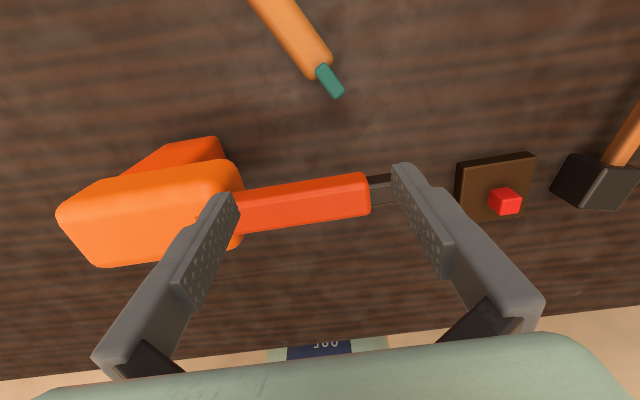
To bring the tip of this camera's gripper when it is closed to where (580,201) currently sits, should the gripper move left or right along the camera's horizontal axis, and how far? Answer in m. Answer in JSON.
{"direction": "right", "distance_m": 0.323}

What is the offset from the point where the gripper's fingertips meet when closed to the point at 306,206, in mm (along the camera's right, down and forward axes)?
(-6, 10, 63)

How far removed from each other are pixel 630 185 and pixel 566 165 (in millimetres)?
61

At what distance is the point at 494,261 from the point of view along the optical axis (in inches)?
2.63

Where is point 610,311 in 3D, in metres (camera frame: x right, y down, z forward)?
(1.672, 0.642, 1.508)

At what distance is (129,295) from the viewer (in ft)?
1.513

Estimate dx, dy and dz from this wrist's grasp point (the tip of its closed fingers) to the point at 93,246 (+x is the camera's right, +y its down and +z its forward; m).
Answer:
(-0.180, 0.043, 0.079)

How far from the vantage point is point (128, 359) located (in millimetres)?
64

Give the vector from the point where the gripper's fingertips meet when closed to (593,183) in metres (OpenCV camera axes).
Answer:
(0.325, -0.015, 0.173)

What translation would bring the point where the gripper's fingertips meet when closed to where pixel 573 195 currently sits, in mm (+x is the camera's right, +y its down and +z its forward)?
(323, -1, 195)

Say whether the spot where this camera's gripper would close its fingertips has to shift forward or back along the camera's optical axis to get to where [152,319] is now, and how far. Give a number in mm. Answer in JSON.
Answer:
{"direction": "back", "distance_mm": 62}

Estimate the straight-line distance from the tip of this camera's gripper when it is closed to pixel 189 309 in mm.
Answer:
74

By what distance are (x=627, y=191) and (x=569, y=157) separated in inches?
2.66

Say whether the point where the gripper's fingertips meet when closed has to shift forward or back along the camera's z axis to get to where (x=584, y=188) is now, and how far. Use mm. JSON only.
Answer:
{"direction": "forward", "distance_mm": 182}

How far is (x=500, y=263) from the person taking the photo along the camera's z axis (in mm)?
66

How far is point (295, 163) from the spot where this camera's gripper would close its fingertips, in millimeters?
212

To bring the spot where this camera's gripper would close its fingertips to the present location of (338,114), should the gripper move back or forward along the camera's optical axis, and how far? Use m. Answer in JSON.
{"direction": "forward", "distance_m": 0.175}

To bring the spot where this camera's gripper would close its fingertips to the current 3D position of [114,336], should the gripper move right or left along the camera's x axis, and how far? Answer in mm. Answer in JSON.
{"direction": "left", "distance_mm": 49}

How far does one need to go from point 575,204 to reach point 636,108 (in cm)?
11.6

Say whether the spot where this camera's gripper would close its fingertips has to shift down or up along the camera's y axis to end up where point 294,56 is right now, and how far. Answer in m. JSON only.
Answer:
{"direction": "up", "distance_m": 0.138}
